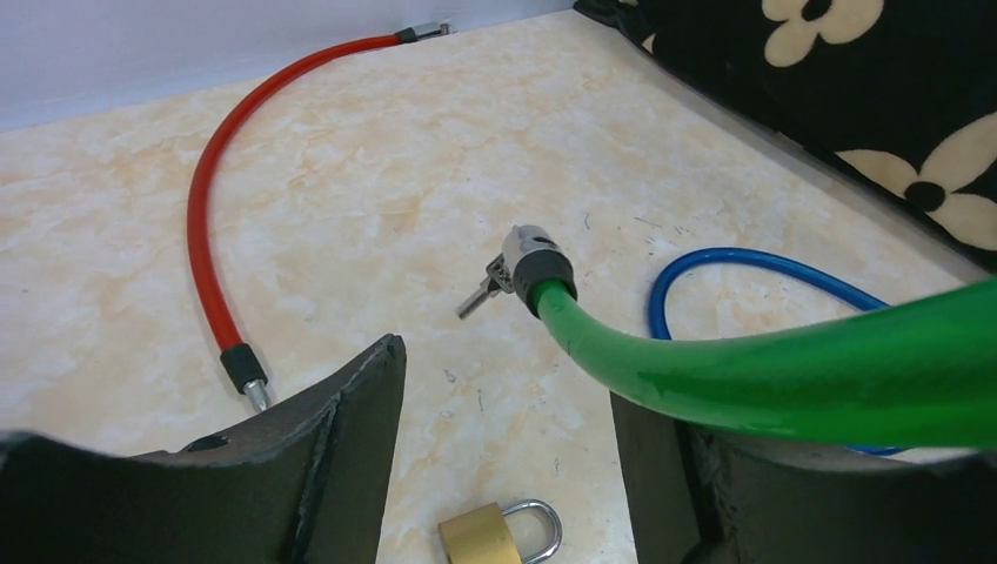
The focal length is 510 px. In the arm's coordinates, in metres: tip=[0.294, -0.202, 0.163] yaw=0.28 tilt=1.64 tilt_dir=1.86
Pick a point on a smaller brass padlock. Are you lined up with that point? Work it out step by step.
Smaller brass padlock: pixel (475, 535)
Spot straight below the gripper: (479, 518)
Gap right in the picture ≈ -0.001 m
Gap up in the picture ≈ -0.008 m
Picture right, in the arm's axes = (cos(yaw), sin(yaw)) = (cos(0.28), sin(0.28)) = (0.961, 0.276)
Picture up, in the arm's axes = (-sin(yaw), cos(yaw)) = (-0.276, 0.961)
Move = gap right · picture right + gap up · picture up = -0.001 · (0.961, 0.276) + (-0.008) · (-0.276, 0.961) = (0.001, -0.008) m
Goal = tip + move = (0.294, -0.202) + (0.001, -0.008) = (0.295, -0.210) m
Distance to move = √(0.001² + (-0.008)²) = 0.008 m
Lined up (within 0.02 m)? 0.008 < 0.02, so yes
